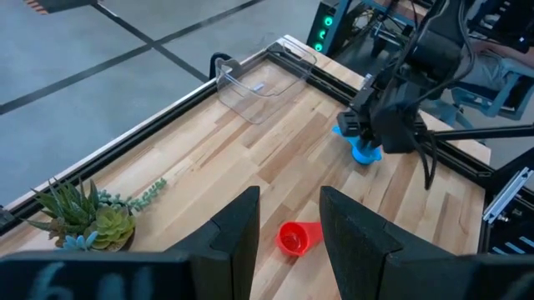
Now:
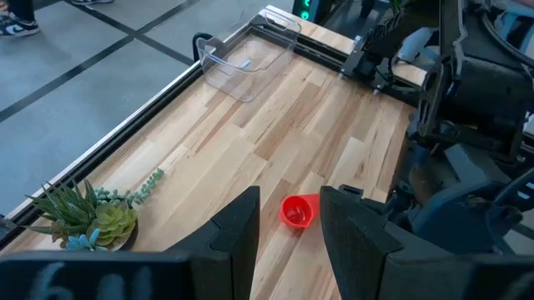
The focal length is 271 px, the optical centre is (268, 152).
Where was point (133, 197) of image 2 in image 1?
[133, 204]
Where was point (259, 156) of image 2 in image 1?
[262, 178]
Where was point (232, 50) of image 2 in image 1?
[247, 72]
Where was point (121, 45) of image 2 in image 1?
[138, 53]
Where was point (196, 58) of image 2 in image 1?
[212, 76]
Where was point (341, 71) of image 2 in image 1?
[350, 105]
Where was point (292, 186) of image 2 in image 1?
[291, 212]
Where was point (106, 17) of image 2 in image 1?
[128, 25]
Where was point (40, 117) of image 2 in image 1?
[48, 111]
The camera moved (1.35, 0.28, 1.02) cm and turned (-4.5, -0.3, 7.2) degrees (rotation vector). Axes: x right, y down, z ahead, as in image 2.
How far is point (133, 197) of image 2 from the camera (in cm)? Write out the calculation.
In image 1: (133, 204)
Lens distortion: small
Corrected for the turn = (133, 204) rotated by (4.5, 0.3, -7.2) degrees = (143, 198)
Parallax in x = 143 − 133 = 10 px
Pixels from centre = 143 − 268 = -125 px
Depth = (focal length × move right − pixels from centre × move ahead) ÷ parallax = (271 × 1.35 − (-125) × 1.02) ÷ 10 = (365.85 − (-127.5)) ÷ 10 = 493.35 ÷ 10 = 49.3 cm
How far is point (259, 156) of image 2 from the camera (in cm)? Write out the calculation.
In image 1: (262, 178)
Lens distortion: small
Corrected for the turn = (262, 178) rotated by (4.5, 0.3, -7.2) degrees = (265, 157)
Parallax in x = 265 − 259 = 6 px, too small to triangulate
Depth by eye ≈ 58.7 cm
